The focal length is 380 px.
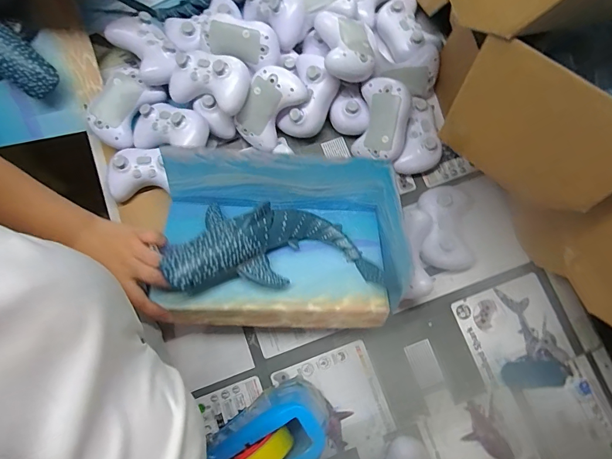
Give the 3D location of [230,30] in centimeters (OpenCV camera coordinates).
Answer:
(-10.1, -26.4, 50.7)

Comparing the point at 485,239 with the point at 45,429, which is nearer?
the point at 45,429

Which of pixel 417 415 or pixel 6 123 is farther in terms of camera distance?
pixel 6 123

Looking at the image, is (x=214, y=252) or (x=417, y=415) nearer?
(x=214, y=252)

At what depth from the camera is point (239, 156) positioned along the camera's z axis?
460 mm

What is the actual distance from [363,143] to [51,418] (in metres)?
0.46

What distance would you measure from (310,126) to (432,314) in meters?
0.31

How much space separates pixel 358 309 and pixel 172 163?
281 mm

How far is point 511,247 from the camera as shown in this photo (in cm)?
53.8

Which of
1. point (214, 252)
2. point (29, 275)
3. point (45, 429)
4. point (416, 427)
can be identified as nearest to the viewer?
point (45, 429)

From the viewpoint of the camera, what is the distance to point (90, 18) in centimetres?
57.8

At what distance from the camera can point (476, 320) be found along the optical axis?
0.52 metres

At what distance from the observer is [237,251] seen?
42.1 cm

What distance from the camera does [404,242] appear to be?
420mm

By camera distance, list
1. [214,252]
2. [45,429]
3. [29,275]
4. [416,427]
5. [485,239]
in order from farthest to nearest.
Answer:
[485,239] → [416,427] → [214,252] → [29,275] → [45,429]

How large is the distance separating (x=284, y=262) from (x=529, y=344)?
1.138 feet

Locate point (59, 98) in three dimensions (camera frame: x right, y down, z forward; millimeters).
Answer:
(-357, -191, 554)

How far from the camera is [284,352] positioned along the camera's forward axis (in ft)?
1.65

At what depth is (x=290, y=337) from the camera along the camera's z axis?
1.667 feet

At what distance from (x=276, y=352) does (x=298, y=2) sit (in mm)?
476

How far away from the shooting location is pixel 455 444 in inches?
19.02

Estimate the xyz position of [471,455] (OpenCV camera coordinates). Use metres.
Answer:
(0.207, 0.283, 0.479)

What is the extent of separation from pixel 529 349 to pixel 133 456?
0.49 metres
